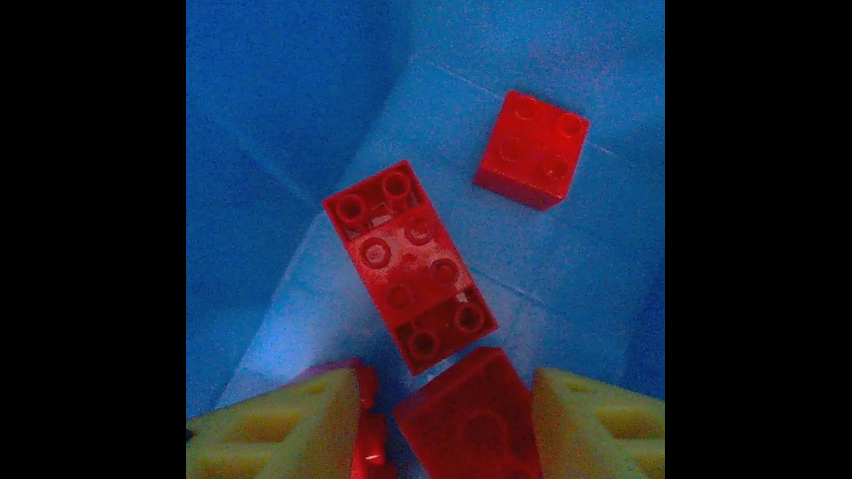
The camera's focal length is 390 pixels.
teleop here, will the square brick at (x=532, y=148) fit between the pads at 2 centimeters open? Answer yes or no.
no
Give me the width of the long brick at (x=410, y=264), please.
The long brick at (x=410, y=264): about 3.0 centimeters.
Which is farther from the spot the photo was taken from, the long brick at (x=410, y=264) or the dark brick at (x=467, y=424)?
The long brick is farther.
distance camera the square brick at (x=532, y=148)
Close to 13.5 centimeters.
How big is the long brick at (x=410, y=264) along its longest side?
I'd guess 6.0 centimeters.
